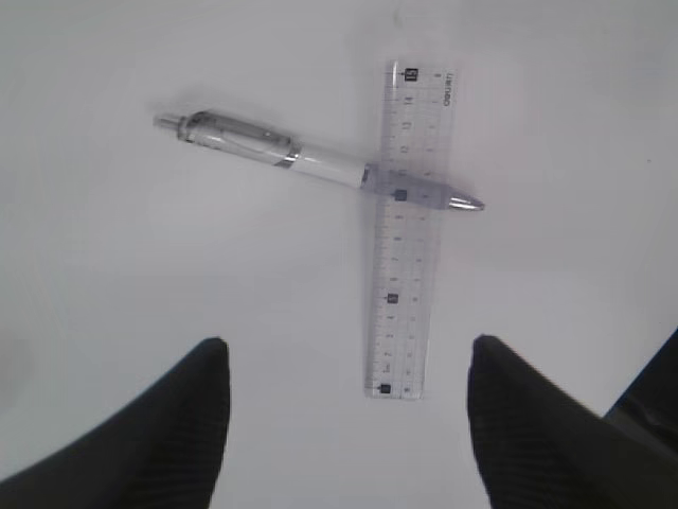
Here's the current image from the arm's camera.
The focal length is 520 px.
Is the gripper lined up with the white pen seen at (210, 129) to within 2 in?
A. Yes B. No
B
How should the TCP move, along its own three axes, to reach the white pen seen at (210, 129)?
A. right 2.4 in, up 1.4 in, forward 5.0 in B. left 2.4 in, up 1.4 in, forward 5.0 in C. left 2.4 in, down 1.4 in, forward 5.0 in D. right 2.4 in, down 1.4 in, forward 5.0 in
B
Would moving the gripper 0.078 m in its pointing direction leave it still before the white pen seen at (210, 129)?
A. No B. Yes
B
